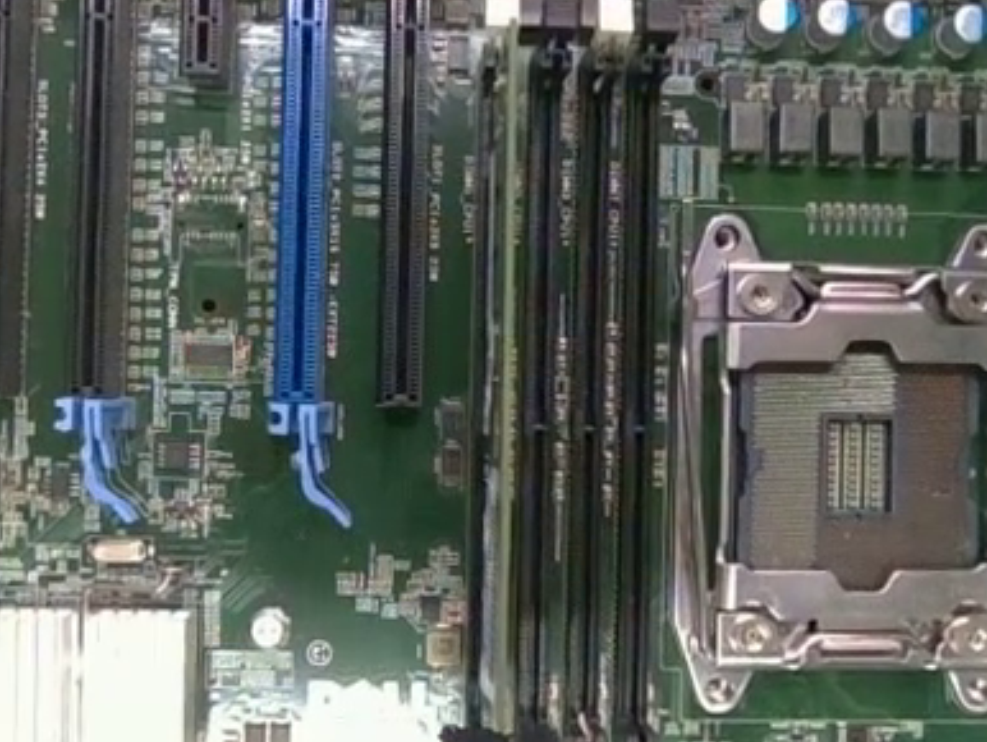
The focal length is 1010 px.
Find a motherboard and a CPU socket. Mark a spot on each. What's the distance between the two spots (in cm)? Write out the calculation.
Motherboard: pixel (614, 259), depth ≈ 20.9 cm
CPU socket: pixel (862, 528), depth ≈ 20.9 cm
Difference in the image plane ≈ 7.6 cm
Depth difference = 20.9 − 20.9 = 0.0 cm
Distance = √(difference in the image plane² + depth difference²) = √(7.6² + 0.0²) = 7.6 cm
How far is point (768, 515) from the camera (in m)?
0.208
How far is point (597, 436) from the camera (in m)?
0.208
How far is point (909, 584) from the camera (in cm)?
20.8
